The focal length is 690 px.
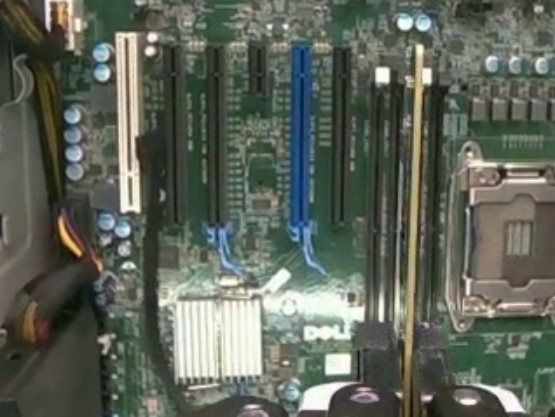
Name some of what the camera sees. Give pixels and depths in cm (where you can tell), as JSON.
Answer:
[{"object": "ram", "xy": [414, 231]}, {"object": "empty CPU socket", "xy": [517, 231], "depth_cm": 35.9}]

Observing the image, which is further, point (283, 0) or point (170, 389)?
point (170, 389)

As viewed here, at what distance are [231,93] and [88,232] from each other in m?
0.097

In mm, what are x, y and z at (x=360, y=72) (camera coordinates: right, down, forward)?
(42, -69, 341)

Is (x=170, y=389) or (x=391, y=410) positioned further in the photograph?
(x=170, y=389)

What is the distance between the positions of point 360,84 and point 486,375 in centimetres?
17.6

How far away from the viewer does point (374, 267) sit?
1.196 ft

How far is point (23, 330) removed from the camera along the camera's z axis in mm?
300

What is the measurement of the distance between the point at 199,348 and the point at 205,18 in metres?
0.167

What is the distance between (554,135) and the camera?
0.348 meters

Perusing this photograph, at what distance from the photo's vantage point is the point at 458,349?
37.7cm

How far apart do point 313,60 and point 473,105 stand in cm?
8.5

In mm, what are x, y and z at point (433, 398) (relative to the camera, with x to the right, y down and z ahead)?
(26, 31, 114)

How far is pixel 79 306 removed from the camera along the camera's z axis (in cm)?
33.5

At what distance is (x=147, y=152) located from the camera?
1.071ft

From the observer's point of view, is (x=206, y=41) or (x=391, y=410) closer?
(x=391, y=410)

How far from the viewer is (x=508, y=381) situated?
382 mm

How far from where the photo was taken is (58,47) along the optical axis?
0.288m
